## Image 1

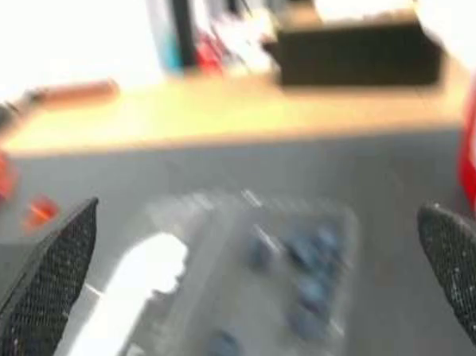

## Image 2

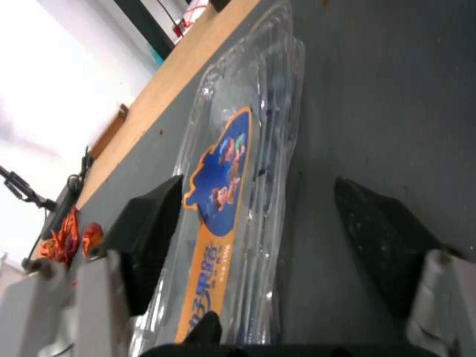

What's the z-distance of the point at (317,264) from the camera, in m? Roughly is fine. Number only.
0.12
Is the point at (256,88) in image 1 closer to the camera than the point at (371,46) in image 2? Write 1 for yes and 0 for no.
0
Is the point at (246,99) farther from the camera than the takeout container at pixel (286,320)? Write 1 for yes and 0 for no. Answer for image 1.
1
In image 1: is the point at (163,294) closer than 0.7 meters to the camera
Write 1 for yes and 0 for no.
1
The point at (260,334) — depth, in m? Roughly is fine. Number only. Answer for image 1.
0.28
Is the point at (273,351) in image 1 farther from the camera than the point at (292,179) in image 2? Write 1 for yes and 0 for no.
1
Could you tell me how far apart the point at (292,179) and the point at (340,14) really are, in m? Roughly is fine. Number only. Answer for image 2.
0.12
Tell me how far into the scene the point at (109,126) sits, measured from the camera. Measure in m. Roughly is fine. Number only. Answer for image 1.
0.62
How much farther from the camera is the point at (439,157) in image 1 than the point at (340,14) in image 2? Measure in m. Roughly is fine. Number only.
0.21
